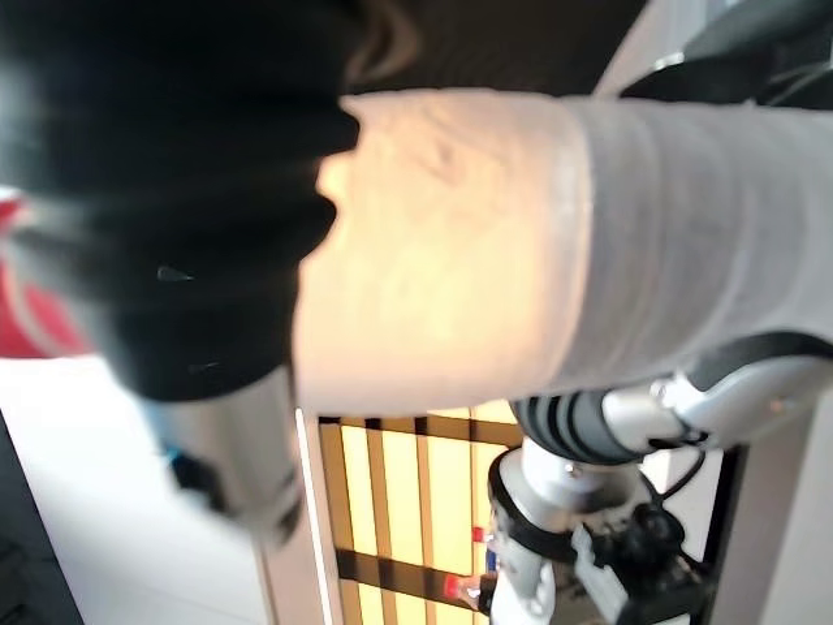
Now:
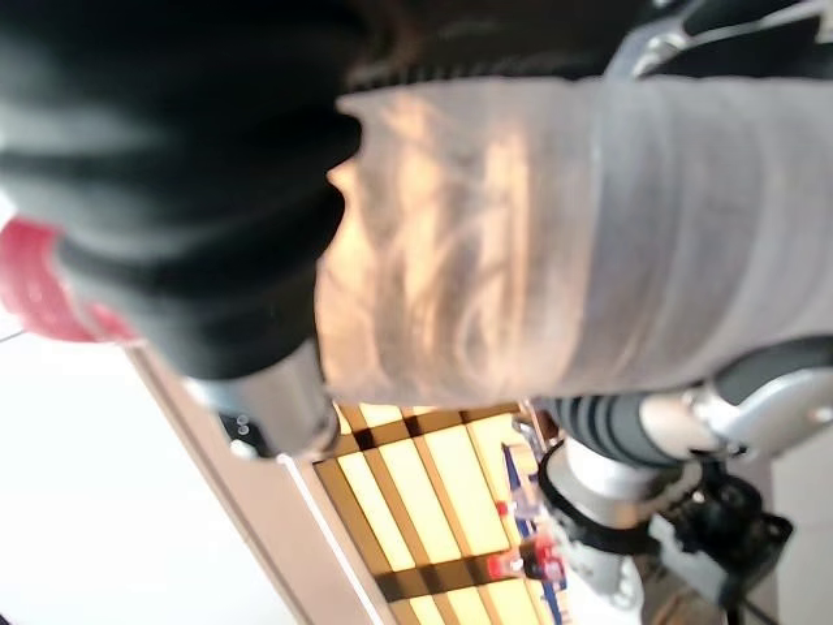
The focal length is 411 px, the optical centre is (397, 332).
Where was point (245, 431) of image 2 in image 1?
on the gripper
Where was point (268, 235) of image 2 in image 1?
on the gripper
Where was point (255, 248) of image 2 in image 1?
on the gripper
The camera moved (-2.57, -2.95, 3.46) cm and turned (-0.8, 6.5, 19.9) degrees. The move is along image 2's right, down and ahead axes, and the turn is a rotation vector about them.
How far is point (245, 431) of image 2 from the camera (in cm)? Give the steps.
Match in image 1: it moves with the camera, so can't triangulate
Estimated depth ≈ 9.3 cm
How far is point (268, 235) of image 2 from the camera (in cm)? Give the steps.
Match in image 1: it moves with the camera, so can't triangulate
Estimated depth ≈ 6.4 cm
